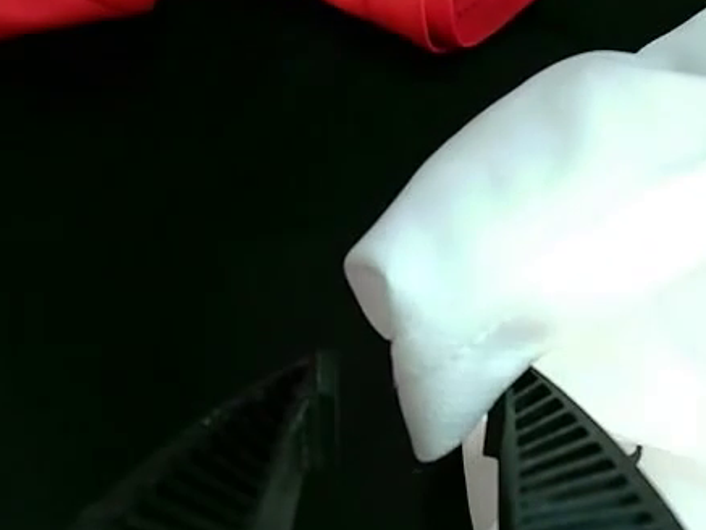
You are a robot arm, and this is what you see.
Input: depth from camera for the surface at <36, 412>
Options: 27.7 cm | 49.1 cm | 87.2 cm
Output: 27.7 cm
Input: In this picture, how far from the camera is the surface at <310, 26>?
Options: 28.4 cm | 61.9 cm
Output: 28.4 cm
Input: What's the camera's distance to the surface at <270, 180>?
Options: 27.6 cm | 12.8 cm | 59.3 cm | 127.3 cm
Output: 27.6 cm
Input: Estimate the real-world distance between the surface at <205, 139> and the surface at <36, 412>.
Options: 7.4 cm | 18.7 cm | 11.8 cm
Output: 11.8 cm
